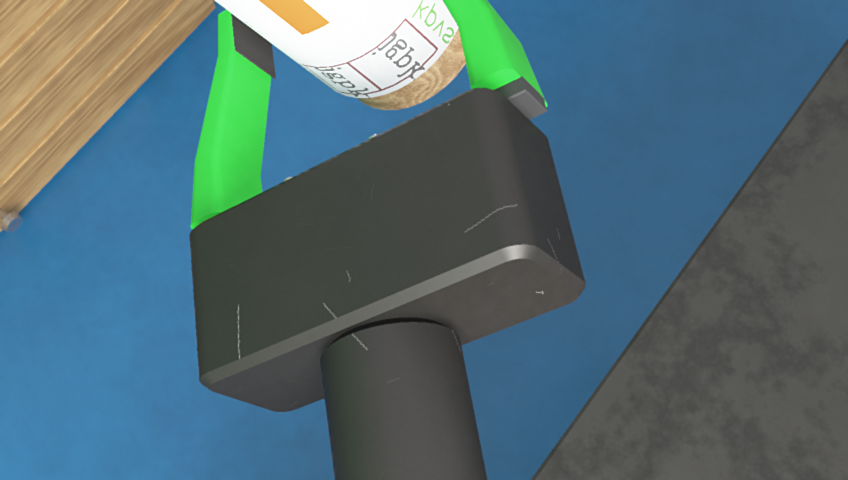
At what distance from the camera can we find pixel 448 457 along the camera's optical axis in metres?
0.296

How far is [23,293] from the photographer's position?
1339 mm

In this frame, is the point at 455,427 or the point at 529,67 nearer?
the point at 455,427

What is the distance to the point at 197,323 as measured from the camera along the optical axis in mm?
347

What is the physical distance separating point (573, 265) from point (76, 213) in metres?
1.160

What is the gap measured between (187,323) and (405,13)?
3.245ft

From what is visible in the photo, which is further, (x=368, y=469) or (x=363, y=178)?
(x=363, y=178)

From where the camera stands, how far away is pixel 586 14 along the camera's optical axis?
4.728 ft

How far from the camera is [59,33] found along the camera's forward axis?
1203 millimetres

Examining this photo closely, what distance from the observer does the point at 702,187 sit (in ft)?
4.466

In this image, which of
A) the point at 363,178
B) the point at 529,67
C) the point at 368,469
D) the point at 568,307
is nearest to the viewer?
the point at 368,469

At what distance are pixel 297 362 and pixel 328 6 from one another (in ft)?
0.414

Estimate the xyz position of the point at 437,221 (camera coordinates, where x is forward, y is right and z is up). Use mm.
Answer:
(308, 4, 5)

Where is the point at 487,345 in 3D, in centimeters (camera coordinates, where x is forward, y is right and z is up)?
(130.5, 7.7, -12.8)

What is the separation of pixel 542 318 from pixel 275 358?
39.60 inches

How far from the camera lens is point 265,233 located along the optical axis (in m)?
0.343

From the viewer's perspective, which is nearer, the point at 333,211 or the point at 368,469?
the point at 368,469

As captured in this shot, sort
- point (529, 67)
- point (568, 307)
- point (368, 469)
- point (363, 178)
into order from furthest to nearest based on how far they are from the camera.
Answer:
1. point (568, 307)
2. point (529, 67)
3. point (363, 178)
4. point (368, 469)

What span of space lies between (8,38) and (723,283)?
822 mm

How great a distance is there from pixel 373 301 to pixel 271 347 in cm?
3.8

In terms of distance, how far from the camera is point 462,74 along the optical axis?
55.82 inches

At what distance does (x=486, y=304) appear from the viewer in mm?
318

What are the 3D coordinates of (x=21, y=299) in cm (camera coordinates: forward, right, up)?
(133.6, -50.1, -7.4)
